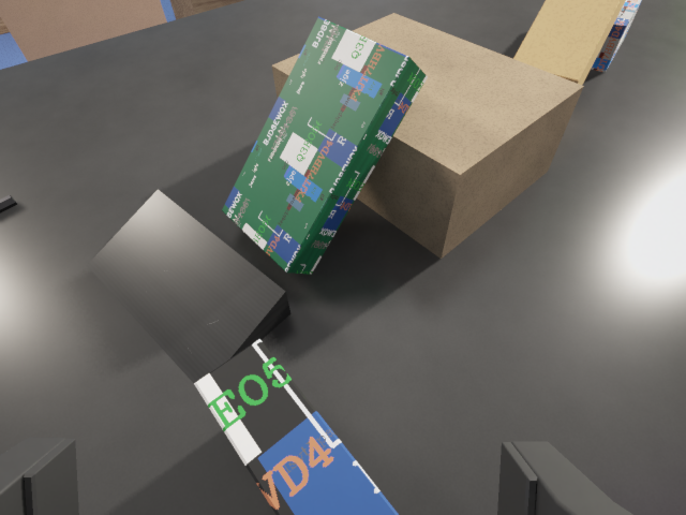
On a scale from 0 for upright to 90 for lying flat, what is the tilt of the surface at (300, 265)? 0 deg.
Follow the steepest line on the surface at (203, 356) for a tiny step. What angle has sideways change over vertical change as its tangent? 70 deg.
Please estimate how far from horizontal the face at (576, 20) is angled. 24 deg.
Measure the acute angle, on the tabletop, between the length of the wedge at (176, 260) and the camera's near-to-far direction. 45 deg.
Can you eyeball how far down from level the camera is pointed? 50 deg.
